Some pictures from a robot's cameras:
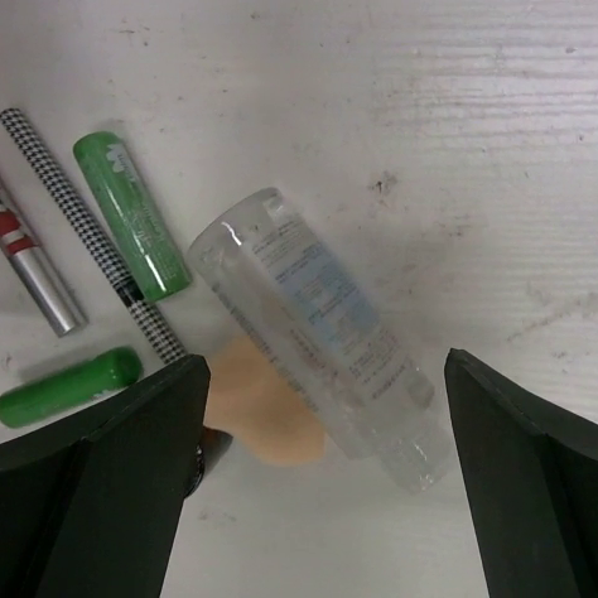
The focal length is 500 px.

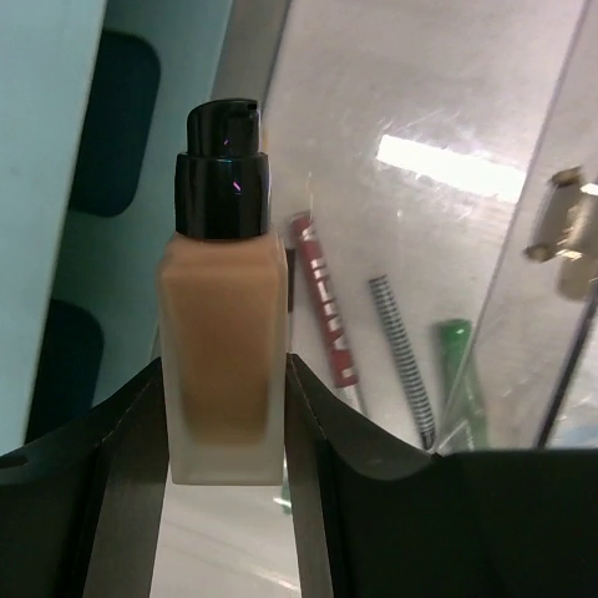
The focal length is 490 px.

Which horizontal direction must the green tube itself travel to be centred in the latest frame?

left

